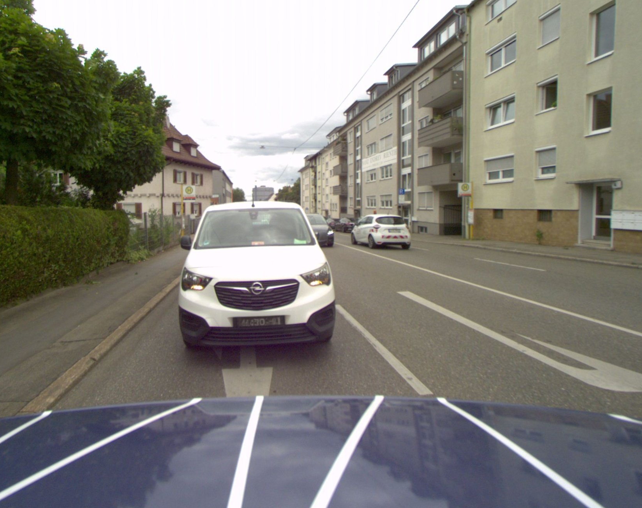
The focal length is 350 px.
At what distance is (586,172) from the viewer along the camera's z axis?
15324mm

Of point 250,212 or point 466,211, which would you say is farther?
point 466,211

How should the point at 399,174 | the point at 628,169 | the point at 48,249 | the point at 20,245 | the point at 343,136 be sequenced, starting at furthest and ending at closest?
the point at 343,136 → the point at 399,174 → the point at 628,169 → the point at 48,249 → the point at 20,245

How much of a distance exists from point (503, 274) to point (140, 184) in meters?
10.5

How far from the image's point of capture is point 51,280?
19.5 feet

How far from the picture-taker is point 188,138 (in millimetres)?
31714

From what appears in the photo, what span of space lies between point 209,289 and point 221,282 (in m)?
0.16

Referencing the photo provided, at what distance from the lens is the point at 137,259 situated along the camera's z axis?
11.0 meters

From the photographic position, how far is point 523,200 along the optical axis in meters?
18.5

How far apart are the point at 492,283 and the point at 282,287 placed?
695 centimetres

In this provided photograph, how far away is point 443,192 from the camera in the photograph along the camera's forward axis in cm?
2568

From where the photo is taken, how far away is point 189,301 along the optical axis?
3.74 m

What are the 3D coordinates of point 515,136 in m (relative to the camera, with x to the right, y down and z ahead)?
(9.16, -5.83, 18.66)

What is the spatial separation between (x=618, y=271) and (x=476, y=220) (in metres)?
10.4

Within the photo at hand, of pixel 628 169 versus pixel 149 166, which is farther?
pixel 628 169

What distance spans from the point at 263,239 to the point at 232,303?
254 centimetres

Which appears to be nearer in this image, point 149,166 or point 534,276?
point 149,166

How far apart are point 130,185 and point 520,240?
1778 cm

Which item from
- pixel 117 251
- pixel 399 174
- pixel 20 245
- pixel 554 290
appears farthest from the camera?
pixel 399 174

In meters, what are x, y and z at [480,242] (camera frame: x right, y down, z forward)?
(8.19, -0.75, 20.71)

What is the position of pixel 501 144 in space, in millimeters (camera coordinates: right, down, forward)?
(8985, -5731, 19655)

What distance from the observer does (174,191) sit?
2845cm

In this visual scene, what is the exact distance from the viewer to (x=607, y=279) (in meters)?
10.1
